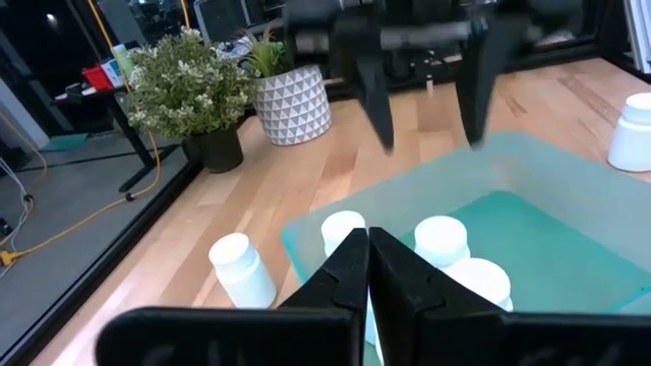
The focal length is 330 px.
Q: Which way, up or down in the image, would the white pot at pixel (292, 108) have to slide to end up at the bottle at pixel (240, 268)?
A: down
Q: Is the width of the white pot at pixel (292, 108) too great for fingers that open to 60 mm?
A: yes
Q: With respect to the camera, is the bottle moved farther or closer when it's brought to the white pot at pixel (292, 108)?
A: farther
